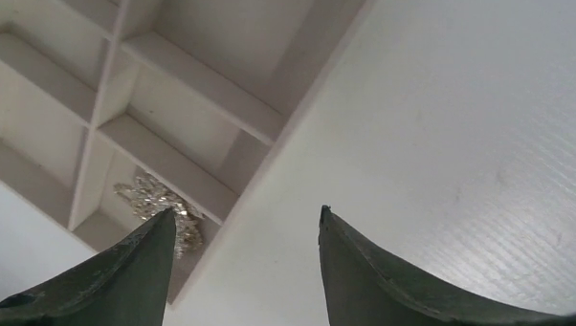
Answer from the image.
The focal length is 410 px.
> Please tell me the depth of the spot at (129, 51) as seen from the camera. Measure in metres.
0.166 metres
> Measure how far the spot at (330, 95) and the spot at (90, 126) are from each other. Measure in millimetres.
114 millimetres
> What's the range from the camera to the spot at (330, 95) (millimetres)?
177 millimetres
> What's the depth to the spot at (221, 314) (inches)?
10.6 inches
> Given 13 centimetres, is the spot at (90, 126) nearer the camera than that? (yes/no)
No
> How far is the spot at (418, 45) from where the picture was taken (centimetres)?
15.8 centimetres
